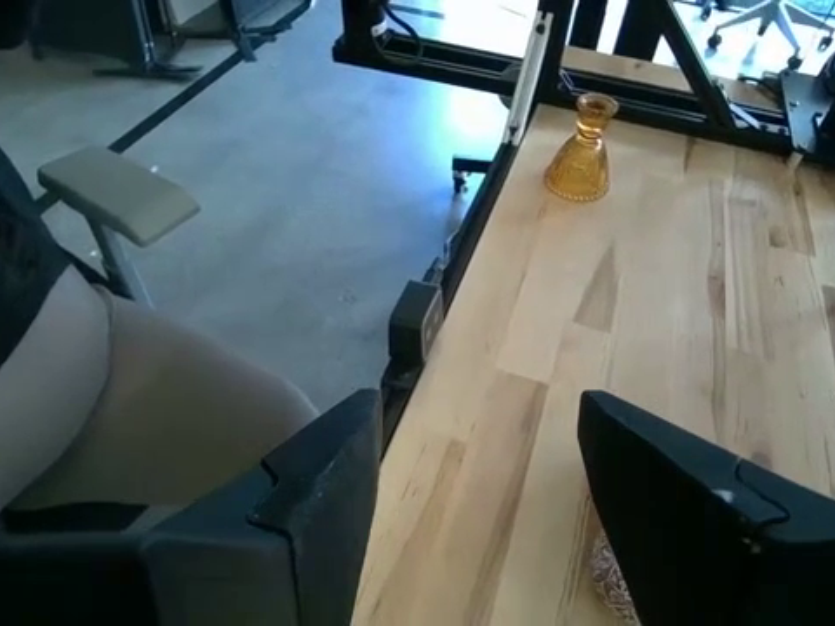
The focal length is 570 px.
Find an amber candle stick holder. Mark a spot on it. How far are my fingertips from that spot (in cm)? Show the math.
Where the fingertips would meet: pixel (492, 410), depth: about 10.9 cm
Amber candle stick holder: pixel (574, 179), depth: about 58.3 cm
Ahead = object depth - fingertip depth = 58.3 - 10.9 = 47.4 cm
Right of the fingertips: about 13.1 cm
Down from the fingertips: about -15.8 cm
Distance = sqrt(ahead^2 + right^2 + down^2) = sqrt(47.4^2 + 13.1^2 + (-15.8)^2) = 51.7 cm
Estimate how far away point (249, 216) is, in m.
1.915
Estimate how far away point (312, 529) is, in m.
0.064
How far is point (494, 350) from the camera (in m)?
0.451
